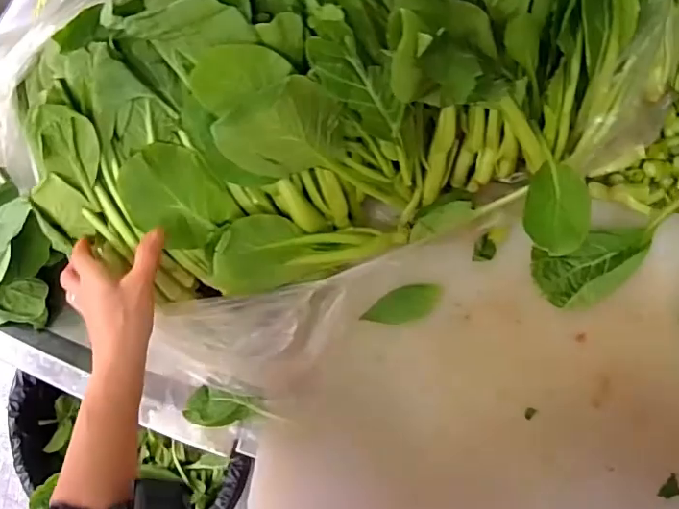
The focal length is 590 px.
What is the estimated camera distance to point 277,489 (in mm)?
531

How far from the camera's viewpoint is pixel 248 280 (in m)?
0.51

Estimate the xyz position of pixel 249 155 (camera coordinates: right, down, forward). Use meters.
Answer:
(-0.071, -0.078, 0.461)

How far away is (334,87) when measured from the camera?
426mm

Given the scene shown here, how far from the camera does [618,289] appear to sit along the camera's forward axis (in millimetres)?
523

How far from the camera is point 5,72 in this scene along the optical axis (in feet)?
1.59

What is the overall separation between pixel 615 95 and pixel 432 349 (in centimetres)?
27.8

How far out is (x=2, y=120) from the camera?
51.0cm

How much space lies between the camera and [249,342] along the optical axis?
540 mm

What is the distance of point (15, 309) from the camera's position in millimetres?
620

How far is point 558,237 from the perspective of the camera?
43.8 cm

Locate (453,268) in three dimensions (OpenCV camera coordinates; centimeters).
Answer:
(10.7, 1.4, 54.8)

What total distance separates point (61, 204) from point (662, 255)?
0.58 m

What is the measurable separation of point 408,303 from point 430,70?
0.23m

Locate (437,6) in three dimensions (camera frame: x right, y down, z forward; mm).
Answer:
(71, -179, 398)
